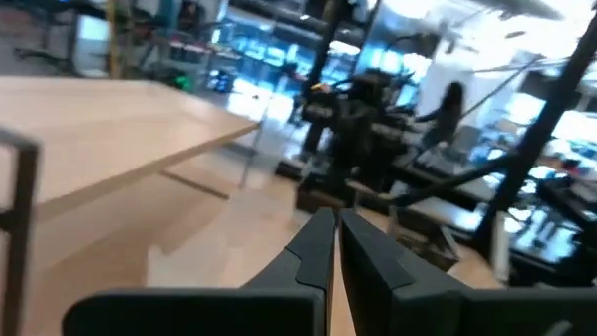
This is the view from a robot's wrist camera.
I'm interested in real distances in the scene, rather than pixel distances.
From pixel [278, 195] to pixel [483, 3] it is 2.46 metres.
The straight-line distance between pixel [573, 86] and pixel [86, 42] is 4.07 metres.
The nearer to the camera, of pixel [275, 56] and pixel [278, 195], is pixel [278, 195].
Of pixel [86, 42] and pixel [388, 255], the more remote from the camera is pixel [86, 42].
From the lens, pixel [247, 76] is about 3.34 metres away.
Between pixel [573, 86] and pixel [483, 3], the nearer to the camera turns out to be pixel [573, 86].
